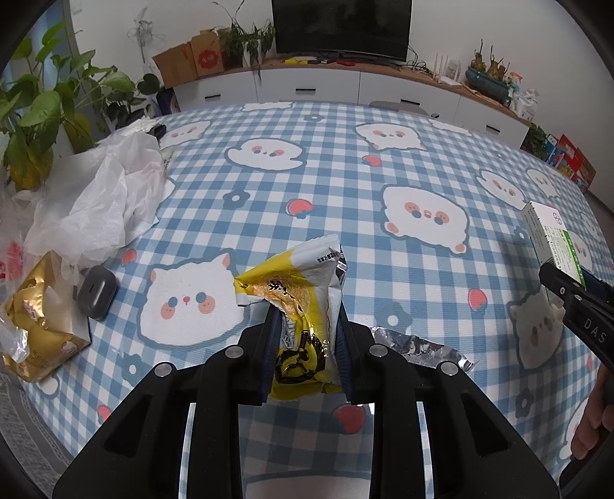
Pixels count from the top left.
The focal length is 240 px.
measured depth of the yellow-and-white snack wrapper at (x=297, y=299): 4in
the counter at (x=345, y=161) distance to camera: 10in
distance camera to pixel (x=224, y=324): 6in
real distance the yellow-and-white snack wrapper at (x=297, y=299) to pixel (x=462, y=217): 8in
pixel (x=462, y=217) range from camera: 8in
